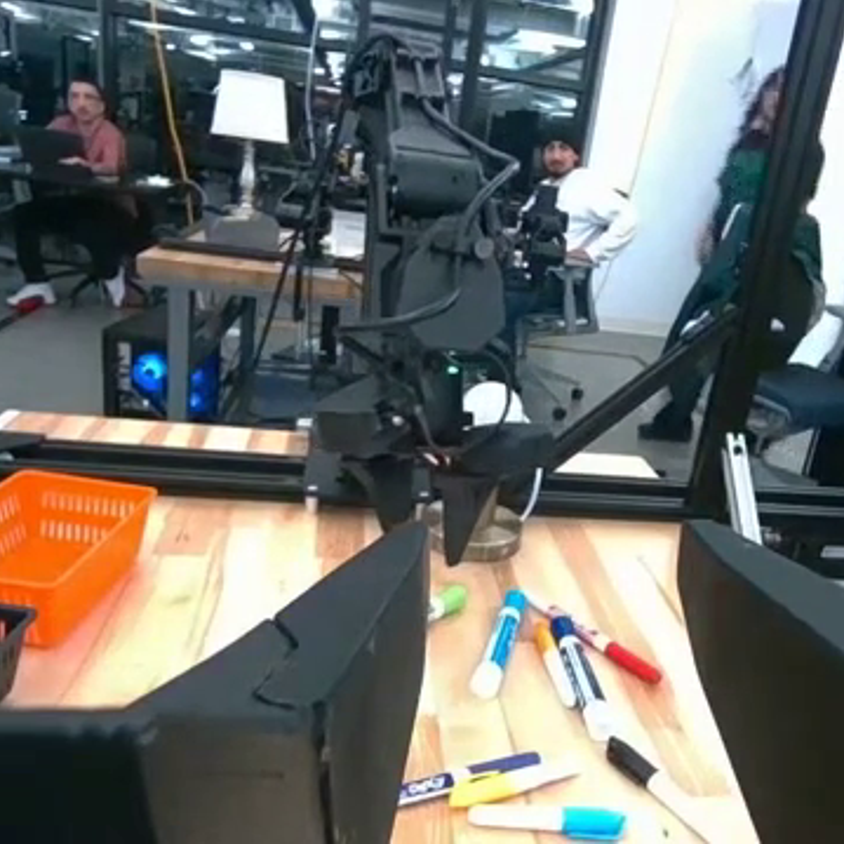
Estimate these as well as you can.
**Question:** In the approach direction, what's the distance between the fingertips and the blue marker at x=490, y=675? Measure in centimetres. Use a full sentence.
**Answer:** Ignoring sideways offset, the blue marker at x=490, y=675 is ahead of the fingertips along the approach axis by 33.2 cm.

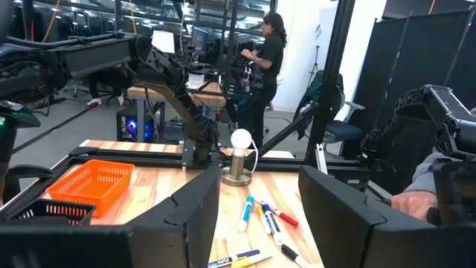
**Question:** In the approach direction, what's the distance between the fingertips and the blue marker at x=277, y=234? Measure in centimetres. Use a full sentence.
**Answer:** Ignoring sideways offset, the blue marker at x=277, y=234 is ahead of the fingertips along the approach axis by 29.3 cm.

